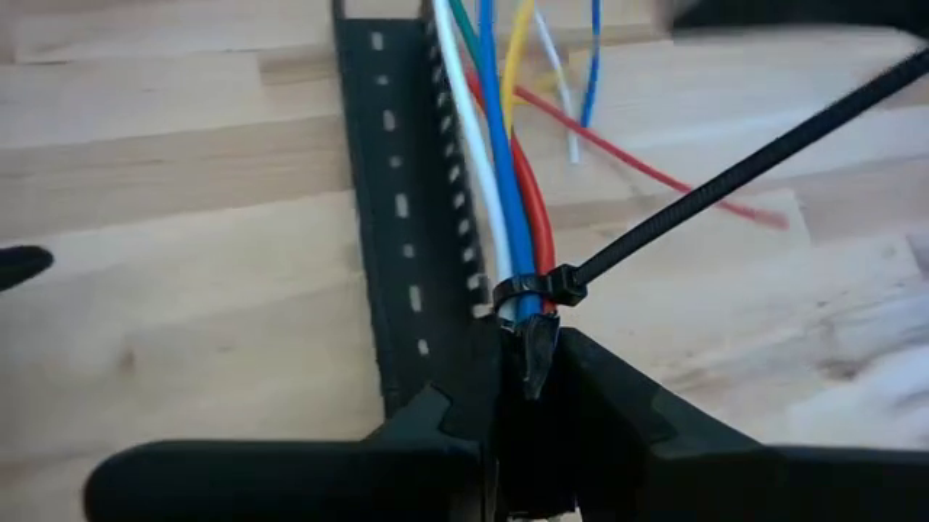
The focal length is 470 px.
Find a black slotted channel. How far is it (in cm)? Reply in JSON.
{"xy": [392, 218], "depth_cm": 23.7}
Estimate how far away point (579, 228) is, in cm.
26.3
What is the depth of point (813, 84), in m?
0.35
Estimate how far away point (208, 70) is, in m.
0.23
